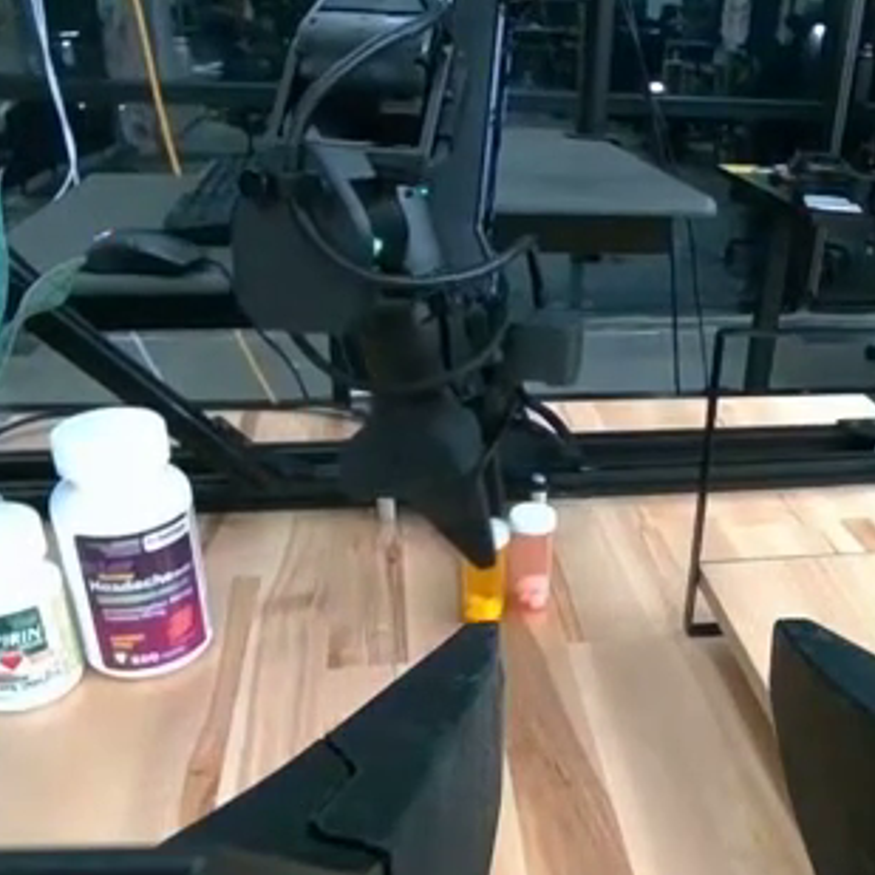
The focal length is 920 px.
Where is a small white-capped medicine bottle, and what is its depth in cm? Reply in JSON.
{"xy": [123, 499], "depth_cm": 42.9}
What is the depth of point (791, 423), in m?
0.786
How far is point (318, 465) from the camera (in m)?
0.658
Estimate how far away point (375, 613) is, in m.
0.535
